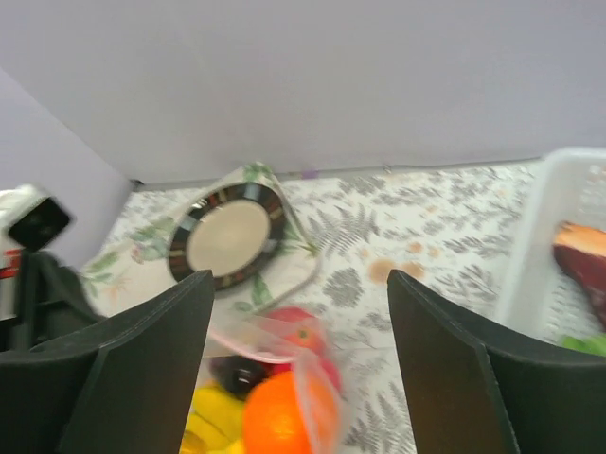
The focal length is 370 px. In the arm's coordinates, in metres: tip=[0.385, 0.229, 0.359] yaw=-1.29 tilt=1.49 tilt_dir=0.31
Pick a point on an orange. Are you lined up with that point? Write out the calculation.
Orange: at (275, 427)
Where the gripper would land if lowered straight down: (413, 413)
Offset right in the image ~ -0.074 m
Offset up in the image ~ -0.035 m
Image right, in the arm's axes = (cos(yaw), sin(yaw)) = (cos(-1.29), sin(-1.29)) = (0.277, -0.961)
Image up, in the arm's axes = (-sin(yaw), cos(yaw)) = (0.961, 0.277)
Move = offset right * image right + offset up * image up = -0.074 * (0.277, -0.961) + (-0.035) * (0.961, 0.277) = (-0.054, 0.061) m
New position = tip + move = (0.385, 0.229) + (-0.054, 0.061) = (0.331, 0.290) m
Distance to move = sqrt((-0.054)**2 + 0.061**2) = 0.081 m
Lined up (within 0.02 m)? 0.081 >= 0.02, so no
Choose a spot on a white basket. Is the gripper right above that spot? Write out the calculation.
White basket: at (542, 305)
Where the gripper would land if lowered straight down: (413, 413)
Offset right in the image ~ 0.163 m
Offset up in the image ~ 0.103 m
Image right, in the arm's axes = (cos(yaw), sin(yaw)) = (cos(-1.29), sin(-1.29)) = (0.277, -0.961)
Image up, in the arm's axes = (-sin(yaw), cos(yaw)) = (0.961, 0.277)
Move = offset right * image right + offset up * image up = 0.163 * (0.277, -0.961) + 0.103 * (0.961, 0.277) = (0.144, -0.128) m
New position = tip + move = (0.385, 0.229) + (0.144, -0.128) = (0.529, 0.101) m
Distance to move = sqrt(0.144**2 + (-0.128)**2) = 0.193 m
Lined up (within 0.02 m)? 0.193 >= 0.02, so no
